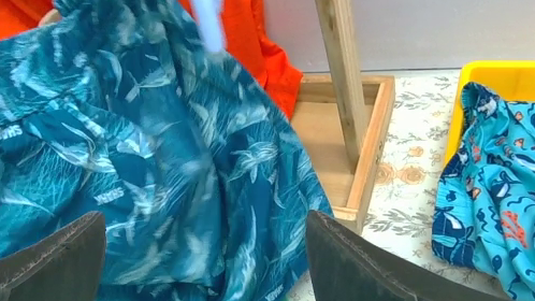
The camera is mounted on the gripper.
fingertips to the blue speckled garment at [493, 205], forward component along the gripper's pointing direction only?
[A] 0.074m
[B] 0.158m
B
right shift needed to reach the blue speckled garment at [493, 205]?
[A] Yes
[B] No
A
